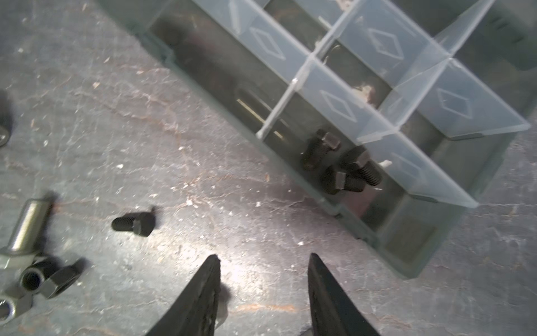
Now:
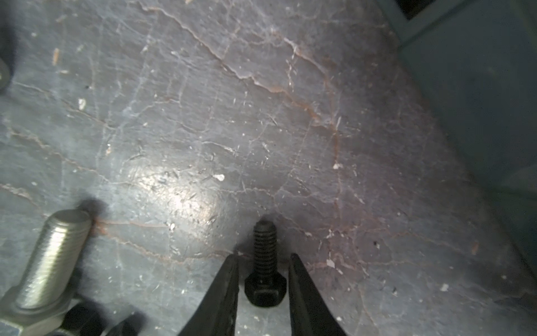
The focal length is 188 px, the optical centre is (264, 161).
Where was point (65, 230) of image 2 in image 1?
[35, 204]
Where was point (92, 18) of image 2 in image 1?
[50, 102]
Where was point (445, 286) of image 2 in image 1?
[258, 203]
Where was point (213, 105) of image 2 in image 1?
[112, 131]
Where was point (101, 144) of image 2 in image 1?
[56, 161]
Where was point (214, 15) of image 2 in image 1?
[108, 90]
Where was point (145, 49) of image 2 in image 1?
[76, 111]
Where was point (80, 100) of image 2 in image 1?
[45, 141]
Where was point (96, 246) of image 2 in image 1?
[54, 219]
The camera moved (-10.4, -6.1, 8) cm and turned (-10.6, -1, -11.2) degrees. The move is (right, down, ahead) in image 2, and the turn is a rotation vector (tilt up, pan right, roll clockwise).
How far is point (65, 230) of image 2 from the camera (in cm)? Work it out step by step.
In image 1: (35, 204)
Lens distortion: small
Without the rotation = (35, 204) rotated by (10.6, 1, 11.2) degrees = (43, 125)
Disparity in y = 125 - 230 = -105 px
Pixels from centre = 125 - 161 = -36 px
Depth = (focal length * move down - pixels from centre * move ahead) / disparity = (188 * (-6.1) - (-36) * 8) / (-105) = (-1146.8 - (-288)) / (-105) = -858.8 / (-105) = 8.2 cm
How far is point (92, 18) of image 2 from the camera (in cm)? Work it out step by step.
In image 1: (50, 102)
Lens distortion: small, but non-square pixels can throw off triangulation
Depth ≈ 8.3 cm
